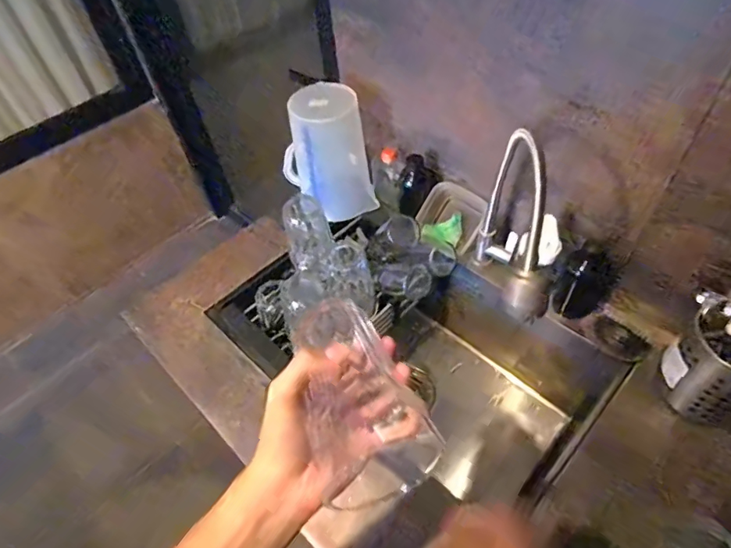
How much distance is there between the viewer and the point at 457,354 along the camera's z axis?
962 mm

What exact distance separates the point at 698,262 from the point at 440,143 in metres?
0.41

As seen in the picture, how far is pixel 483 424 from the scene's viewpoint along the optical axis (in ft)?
3.06

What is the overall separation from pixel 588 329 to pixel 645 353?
0.09 metres

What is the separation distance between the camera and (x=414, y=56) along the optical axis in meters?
0.73

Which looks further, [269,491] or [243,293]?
[243,293]

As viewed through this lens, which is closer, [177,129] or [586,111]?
[586,111]

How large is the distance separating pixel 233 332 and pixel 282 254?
0.17 m

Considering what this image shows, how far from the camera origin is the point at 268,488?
317mm

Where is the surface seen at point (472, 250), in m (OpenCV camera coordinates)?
(0.191, -0.041, 0.832)

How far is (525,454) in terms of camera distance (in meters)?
0.92

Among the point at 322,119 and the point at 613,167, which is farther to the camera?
the point at 322,119

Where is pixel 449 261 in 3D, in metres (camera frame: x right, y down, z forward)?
(0.140, -0.020, 0.776)

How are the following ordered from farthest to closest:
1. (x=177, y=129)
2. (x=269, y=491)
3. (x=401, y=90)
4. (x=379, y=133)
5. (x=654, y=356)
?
(x=177, y=129) → (x=379, y=133) → (x=401, y=90) → (x=654, y=356) → (x=269, y=491)

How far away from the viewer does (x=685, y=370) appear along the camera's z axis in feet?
1.94

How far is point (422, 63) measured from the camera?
0.73m

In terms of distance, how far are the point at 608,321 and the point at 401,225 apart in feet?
1.14

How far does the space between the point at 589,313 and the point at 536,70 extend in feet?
1.22

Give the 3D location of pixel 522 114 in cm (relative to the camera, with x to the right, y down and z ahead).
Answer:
(22.0, -22.3, 65.0)

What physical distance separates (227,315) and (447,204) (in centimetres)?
44.4

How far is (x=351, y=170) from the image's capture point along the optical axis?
0.89 metres

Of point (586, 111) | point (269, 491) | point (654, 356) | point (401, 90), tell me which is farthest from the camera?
point (401, 90)

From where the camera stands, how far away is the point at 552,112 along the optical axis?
0.62 meters
